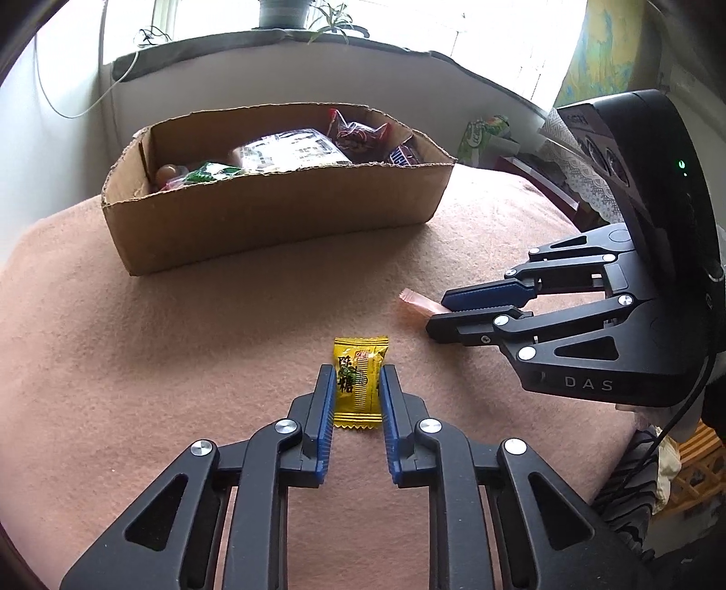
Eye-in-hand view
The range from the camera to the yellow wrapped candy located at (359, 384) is 126 mm.
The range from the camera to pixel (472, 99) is 701 mm.
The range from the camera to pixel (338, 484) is 102 mm.
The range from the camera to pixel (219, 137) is 230 mm.
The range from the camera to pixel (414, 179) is 184 mm.
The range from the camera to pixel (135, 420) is 96 mm.
